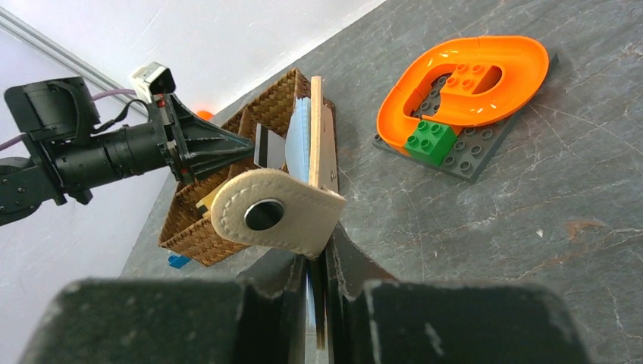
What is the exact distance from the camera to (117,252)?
808 mm

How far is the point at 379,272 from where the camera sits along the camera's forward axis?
0.083m

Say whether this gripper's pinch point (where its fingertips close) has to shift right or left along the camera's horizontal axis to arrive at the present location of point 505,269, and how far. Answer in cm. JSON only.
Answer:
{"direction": "right", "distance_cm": 12.6}

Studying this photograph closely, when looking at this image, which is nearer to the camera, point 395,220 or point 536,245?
point 536,245

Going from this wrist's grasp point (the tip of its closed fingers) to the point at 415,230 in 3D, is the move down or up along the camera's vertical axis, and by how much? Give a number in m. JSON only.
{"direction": "down", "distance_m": 0.023}

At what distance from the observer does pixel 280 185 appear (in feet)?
0.256

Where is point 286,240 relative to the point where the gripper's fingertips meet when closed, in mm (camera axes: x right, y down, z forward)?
(-7, -2, -63)

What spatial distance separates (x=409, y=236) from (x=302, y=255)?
0.205 meters

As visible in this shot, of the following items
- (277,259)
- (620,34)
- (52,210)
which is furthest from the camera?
(52,210)

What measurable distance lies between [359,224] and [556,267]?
0.166m

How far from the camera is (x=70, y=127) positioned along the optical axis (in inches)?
13.10

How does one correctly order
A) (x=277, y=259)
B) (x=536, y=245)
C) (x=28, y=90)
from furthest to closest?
(x=28, y=90) → (x=536, y=245) → (x=277, y=259)

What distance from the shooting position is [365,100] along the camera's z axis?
42.8 centimetres

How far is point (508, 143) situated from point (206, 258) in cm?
39.6

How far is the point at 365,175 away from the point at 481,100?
0.444 ft

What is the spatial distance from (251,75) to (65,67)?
482 mm

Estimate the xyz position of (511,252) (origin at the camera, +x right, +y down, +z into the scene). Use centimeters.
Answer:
(13.0, 4.7, 22.1)

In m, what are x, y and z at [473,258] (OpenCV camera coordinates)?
(0.111, 0.055, 0.235)

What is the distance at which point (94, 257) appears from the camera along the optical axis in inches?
30.34

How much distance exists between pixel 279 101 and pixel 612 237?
1.324 ft

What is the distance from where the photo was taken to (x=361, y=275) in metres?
0.079

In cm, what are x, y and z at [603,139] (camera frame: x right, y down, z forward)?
(19.0, -2.9, 21.8)

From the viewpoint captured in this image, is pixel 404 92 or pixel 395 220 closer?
pixel 395 220

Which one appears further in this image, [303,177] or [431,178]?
[431,178]

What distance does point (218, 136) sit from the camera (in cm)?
39.6

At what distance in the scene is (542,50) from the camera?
250 mm

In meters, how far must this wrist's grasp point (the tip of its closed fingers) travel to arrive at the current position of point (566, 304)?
0.158
